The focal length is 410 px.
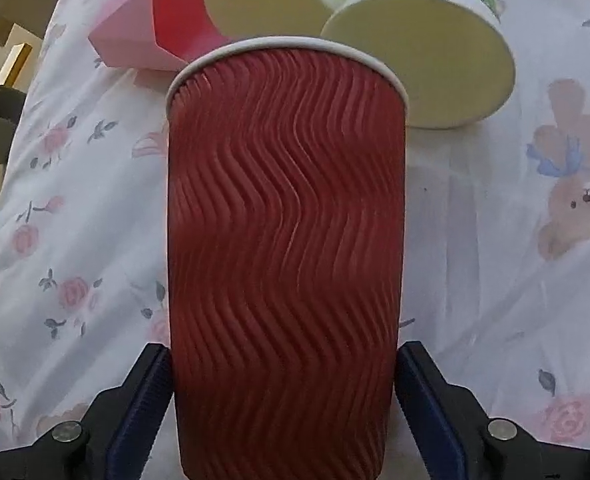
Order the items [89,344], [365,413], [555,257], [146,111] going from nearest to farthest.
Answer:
1. [365,413]
2. [555,257]
3. [89,344]
4. [146,111]

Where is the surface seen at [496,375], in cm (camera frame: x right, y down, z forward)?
(6.8, 4.5, 12.0)

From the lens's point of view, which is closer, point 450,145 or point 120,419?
point 120,419

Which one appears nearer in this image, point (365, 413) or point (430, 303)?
point (365, 413)

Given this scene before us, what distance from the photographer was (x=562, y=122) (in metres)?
0.14

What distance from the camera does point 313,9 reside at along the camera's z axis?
0.15 meters

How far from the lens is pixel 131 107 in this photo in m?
0.24

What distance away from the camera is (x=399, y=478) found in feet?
0.39

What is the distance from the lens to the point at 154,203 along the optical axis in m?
0.21

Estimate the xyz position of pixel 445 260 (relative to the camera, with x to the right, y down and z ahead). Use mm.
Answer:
(55, 7, 143)

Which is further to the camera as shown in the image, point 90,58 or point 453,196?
point 90,58

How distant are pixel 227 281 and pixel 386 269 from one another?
4.1 cm

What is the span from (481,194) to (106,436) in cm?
14.4

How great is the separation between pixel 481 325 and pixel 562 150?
76 millimetres

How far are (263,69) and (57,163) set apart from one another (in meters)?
0.21

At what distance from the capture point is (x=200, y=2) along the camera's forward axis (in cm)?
18.7

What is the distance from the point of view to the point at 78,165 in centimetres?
23.3

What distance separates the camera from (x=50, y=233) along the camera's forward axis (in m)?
0.22

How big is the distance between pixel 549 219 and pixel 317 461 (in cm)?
11.3

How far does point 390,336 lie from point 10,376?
22.9 centimetres

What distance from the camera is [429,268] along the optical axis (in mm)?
145

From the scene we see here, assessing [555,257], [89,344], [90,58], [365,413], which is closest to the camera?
[365,413]

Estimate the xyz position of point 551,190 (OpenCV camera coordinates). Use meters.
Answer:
(0.096, -0.019, 0.131)
